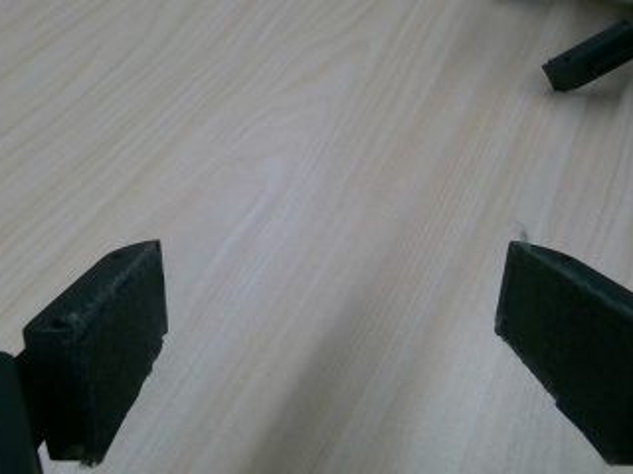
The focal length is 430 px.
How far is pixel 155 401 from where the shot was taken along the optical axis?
157mm

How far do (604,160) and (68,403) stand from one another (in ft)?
0.86

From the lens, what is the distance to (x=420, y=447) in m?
0.16

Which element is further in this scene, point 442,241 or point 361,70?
point 361,70

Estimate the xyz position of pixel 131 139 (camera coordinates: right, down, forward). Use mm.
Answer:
(-97, -51, 218)

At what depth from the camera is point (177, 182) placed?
206 mm

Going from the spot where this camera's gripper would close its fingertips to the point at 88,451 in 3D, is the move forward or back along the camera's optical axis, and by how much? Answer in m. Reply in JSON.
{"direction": "back", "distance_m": 0.048}

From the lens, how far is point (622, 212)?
215mm

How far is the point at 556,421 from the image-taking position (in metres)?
0.16

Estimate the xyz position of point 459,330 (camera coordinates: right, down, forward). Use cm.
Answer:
(5.9, 3.9, 18.0)

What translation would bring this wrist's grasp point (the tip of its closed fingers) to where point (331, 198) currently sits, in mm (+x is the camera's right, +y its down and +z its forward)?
(3, -25, 95)

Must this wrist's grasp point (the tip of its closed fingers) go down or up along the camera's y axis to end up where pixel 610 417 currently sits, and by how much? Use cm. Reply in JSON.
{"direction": "down", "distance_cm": 2.3}

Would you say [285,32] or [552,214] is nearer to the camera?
[552,214]

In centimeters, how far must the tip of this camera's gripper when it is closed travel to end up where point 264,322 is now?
7.3

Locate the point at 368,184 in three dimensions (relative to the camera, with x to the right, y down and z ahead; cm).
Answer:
(2.6, -2.6, 21.4)

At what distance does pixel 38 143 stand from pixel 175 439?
0.17m

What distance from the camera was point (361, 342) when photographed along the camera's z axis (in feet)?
0.57

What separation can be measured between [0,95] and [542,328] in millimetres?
280

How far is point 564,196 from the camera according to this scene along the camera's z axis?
0.715ft

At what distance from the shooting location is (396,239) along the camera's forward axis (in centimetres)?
19.9

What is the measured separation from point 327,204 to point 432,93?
10.0 cm

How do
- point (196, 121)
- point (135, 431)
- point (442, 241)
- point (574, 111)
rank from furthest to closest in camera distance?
point (574, 111) → point (196, 121) → point (442, 241) → point (135, 431)

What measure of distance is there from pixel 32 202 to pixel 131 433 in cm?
12.0

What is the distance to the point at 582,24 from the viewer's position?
11.35 inches

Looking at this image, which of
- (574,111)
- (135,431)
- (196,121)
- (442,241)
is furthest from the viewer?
(574,111)

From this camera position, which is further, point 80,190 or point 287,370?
point 80,190

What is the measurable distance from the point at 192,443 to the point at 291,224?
0.325 feet
